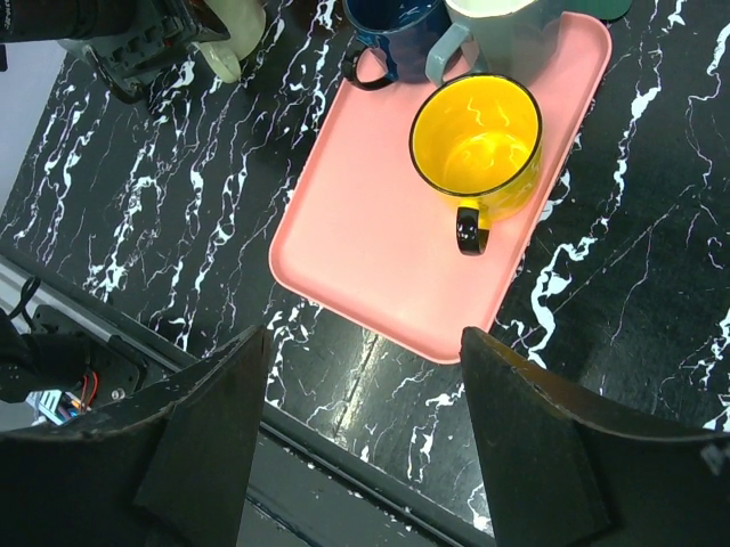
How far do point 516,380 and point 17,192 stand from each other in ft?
2.469

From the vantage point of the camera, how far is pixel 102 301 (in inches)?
20.76

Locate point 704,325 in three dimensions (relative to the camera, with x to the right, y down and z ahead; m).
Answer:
(0.234, 0.033, 0.309)

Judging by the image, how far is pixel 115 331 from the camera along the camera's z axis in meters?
0.512

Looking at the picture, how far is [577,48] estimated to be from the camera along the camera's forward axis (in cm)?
36.4

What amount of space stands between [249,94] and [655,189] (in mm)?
404

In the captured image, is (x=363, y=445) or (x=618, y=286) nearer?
(x=618, y=286)

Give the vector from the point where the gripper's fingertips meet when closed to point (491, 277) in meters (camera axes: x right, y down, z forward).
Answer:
(0.101, -0.020, 0.215)

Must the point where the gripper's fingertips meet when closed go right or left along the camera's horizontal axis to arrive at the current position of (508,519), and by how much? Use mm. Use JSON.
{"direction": "right", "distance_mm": 33}

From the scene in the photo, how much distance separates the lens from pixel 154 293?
0.499 metres

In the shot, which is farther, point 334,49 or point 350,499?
point 334,49

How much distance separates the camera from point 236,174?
0.479 meters

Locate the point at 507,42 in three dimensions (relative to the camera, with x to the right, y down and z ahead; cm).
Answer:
(9.4, -16.2, 30.4)

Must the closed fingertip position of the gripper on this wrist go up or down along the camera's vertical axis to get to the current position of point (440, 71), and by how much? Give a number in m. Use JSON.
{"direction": "up", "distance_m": 0.162}

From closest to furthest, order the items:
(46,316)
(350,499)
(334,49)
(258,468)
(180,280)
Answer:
(350,499) < (258,468) < (334,49) < (180,280) < (46,316)

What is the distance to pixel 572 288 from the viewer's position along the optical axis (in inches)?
13.52

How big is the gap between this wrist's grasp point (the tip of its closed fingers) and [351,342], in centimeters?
25.8

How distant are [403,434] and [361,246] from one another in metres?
0.169

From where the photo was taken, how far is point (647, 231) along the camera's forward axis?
1.082 ft

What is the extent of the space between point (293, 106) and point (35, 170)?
1.340 ft

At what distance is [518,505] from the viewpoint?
0.092m

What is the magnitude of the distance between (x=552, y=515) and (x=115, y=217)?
1.920ft

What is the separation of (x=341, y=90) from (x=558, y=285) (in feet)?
0.885

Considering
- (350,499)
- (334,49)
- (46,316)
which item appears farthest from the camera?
(46,316)

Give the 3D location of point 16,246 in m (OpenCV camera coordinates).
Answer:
(-0.481, -0.043, 0.601)

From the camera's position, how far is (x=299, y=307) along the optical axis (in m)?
0.429

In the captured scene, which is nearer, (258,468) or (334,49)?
(258,468)
